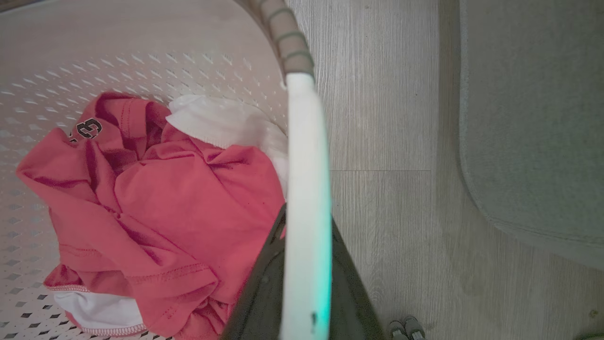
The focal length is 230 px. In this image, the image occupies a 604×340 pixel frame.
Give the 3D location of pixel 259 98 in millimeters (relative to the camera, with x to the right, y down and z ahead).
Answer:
(-32, -53, 177)

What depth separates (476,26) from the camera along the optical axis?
21.6 cm

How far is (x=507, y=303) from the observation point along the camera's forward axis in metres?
0.337

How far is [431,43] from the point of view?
0.373 meters

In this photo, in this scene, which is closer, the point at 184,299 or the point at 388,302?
the point at 184,299

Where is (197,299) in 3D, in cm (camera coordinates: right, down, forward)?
(-7.2, 9.1, 16.0)

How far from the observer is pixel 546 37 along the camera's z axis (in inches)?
5.98

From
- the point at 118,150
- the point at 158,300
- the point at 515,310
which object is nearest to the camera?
the point at 158,300

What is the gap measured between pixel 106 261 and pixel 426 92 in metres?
0.439

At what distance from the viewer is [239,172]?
180mm

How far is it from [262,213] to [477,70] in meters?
0.238

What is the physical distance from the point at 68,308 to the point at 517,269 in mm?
537

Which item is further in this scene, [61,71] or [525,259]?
[525,259]

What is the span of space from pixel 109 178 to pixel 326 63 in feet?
1.149

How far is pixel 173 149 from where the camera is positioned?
0.187 m

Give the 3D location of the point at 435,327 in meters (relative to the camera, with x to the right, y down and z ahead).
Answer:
(0.208, 0.246, 0.352)

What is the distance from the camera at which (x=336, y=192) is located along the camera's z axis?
1.261 feet

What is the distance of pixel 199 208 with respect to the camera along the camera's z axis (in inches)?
6.68

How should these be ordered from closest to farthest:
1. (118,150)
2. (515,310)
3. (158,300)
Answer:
1. (158,300)
2. (118,150)
3. (515,310)

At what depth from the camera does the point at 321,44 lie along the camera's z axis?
15.82 inches

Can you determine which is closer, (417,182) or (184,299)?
(184,299)

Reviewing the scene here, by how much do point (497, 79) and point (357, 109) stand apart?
0.204 metres

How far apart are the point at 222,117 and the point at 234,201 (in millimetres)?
66
